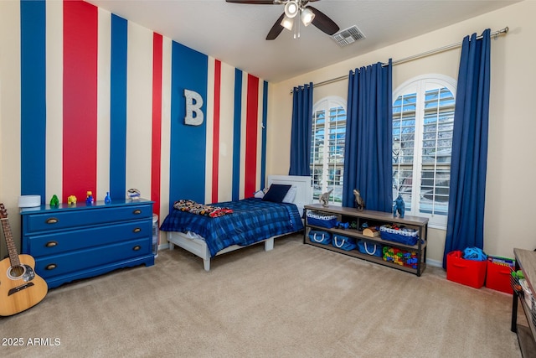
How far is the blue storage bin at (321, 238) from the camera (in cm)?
357.4
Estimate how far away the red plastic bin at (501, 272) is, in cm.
231.6
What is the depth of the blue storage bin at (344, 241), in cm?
331.2
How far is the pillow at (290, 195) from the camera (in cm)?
409.0
